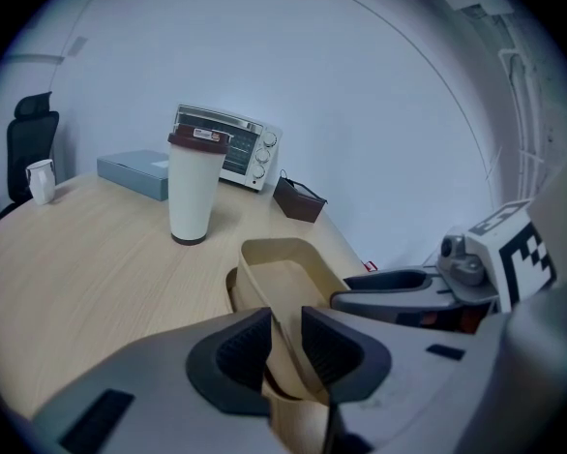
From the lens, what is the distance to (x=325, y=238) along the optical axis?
48.7 centimetres

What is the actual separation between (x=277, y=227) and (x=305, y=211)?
0.481ft

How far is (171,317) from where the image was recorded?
0.13m

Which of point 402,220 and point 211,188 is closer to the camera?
point 211,188

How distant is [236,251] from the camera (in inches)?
10.73

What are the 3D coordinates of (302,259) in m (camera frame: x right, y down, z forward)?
(0.025, 0.044, 0.189)

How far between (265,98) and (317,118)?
11.26 inches

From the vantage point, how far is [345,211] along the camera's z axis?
0.96m

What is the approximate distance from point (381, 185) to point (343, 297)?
1050 mm

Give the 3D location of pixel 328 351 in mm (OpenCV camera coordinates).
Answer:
(28, 76, 70)

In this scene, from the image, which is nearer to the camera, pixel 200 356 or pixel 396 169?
pixel 200 356

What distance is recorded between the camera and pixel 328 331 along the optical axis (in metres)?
0.07

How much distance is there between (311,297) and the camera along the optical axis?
0.518ft

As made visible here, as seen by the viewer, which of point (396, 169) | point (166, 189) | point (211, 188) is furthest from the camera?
point (396, 169)

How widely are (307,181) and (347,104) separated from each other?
0.50m

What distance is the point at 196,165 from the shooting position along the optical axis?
0.17 meters

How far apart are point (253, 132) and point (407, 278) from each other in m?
0.57

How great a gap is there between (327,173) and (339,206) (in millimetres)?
240

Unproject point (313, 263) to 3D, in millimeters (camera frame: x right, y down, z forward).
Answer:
(38, 46, 176)

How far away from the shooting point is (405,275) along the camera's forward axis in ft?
0.40

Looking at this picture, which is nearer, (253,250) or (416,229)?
(253,250)

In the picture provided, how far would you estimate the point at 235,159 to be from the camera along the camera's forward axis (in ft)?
1.70

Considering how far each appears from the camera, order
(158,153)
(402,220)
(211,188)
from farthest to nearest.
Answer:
1. (402,220)
2. (158,153)
3. (211,188)
